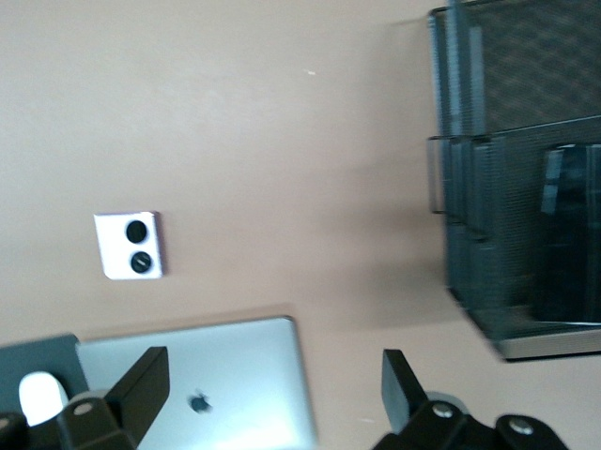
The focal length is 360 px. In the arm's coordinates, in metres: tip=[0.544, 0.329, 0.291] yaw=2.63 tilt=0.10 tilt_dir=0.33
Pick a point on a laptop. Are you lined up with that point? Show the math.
Laptop: at (272, 384)
Going straight down, the gripper lands at: (307, 229)
Offset right in the picture ~ -0.050 m
Offset up in the picture ~ -0.219 m
Picture right, in the arm's axes = (cos(yaw), sin(yaw)) = (cos(2.63), sin(2.63)) = (-0.872, 0.490)
Picture up, in the arm's axes = (-sin(yaw), cos(yaw)) = (-0.490, -0.872)
Move = offset right * picture right + offset up * picture up = -0.050 * (-0.872, 0.490) + (-0.219) * (-0.490, -0.872) = (0.151, 0.166) m
New position = tip + move = (0.544, 0.329) + (0.151, 0.166) = (0.695, 0.495) m
Length of the move = sqrt(0.151**2 + 0.166**2) = 0.224 m
Lined up (within 0.02 m)? 0.224 >= 0.02, so no
